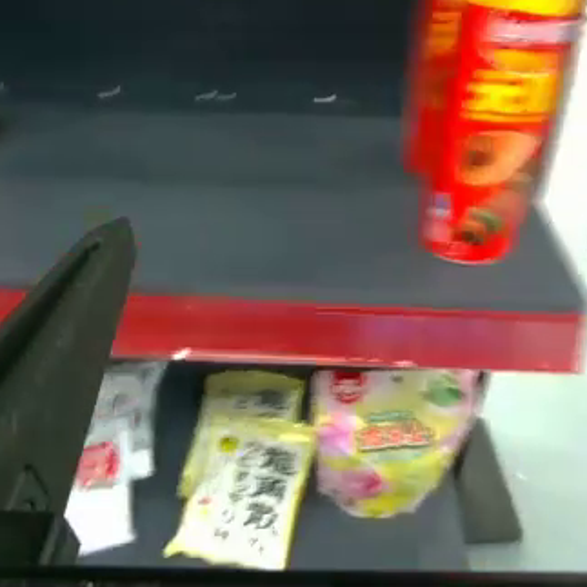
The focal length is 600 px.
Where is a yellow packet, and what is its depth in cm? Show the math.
Pixel: (237, 524)
Endpoints: (200, 481), (299, 506)
Apparent size = sqrt((299 - 200)^2 + (506 - 481)^2) = 102 px
True size: about 12.4 cm
Depth = focal length * true size / apparent size = 600 * 12.4 / 102 = 72.9 cm
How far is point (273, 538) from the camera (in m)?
0.689
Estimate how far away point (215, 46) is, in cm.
59.9
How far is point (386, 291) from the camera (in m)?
0.394
